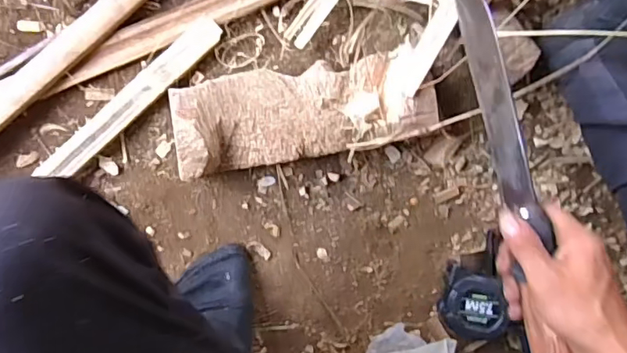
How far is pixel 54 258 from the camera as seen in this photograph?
0.887 ft

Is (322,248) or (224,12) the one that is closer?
(224,12)

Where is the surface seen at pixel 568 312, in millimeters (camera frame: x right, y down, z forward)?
(184, 98, 397)

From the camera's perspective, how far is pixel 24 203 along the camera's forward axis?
0.270 m

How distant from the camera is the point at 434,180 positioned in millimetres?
657

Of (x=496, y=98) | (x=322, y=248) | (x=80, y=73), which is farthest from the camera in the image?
(x=322, y=248)

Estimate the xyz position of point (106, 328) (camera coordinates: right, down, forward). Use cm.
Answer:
(-11.7, 8.5, 29.7)

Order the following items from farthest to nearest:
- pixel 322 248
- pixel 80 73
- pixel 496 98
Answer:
pixel 322 248, pixel 80 73, pixel 496 98

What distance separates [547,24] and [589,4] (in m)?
0.047

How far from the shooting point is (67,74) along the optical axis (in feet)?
1.887

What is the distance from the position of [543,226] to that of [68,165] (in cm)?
48.4

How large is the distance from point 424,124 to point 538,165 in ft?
0.590

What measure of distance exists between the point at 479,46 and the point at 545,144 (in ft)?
0.816

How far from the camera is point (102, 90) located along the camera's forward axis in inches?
23.50

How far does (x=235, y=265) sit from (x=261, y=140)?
15.5 centimetres

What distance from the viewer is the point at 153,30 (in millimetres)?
589

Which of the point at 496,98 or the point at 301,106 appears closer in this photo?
the point at 496,98

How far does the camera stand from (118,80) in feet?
1.958

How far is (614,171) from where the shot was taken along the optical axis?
58.2 centimetres

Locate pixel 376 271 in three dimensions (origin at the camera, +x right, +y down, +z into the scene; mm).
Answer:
(76, 116, 665)

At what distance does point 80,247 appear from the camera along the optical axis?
0.929 ft

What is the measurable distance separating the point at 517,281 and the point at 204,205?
1.164ft
